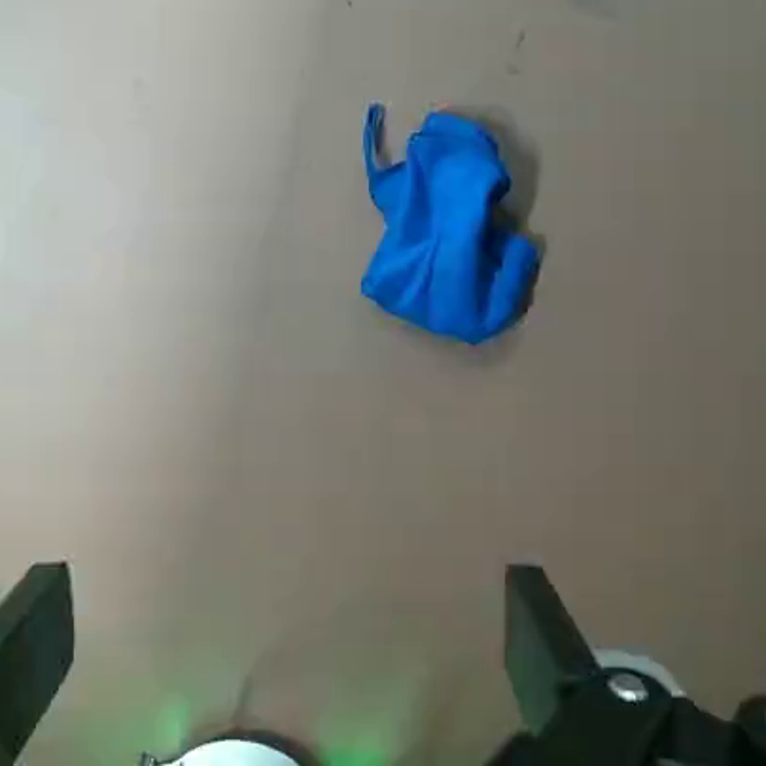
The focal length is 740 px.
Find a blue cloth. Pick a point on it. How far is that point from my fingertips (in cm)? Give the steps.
Where the fingertips would meet: pixel (293, 572), depth ≈ 15.6 cm
Blue cloth: pixel (451, 273), depth ≈ 50.2 cm
Ahead = object depth - fingertip depth = 50.2 - 15.6 = 34.6 cm
Right of the fingertips ≈ 8.9 cm
Down from the fingertips ≈ -8.3 cm
Distance = √(ahead² + right² + down²) = √(34.6² + 8.9² + (-8.3)²) = 36.7 cm
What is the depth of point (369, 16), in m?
0.498
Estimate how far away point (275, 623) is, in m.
0.635
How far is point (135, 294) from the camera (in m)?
0.559
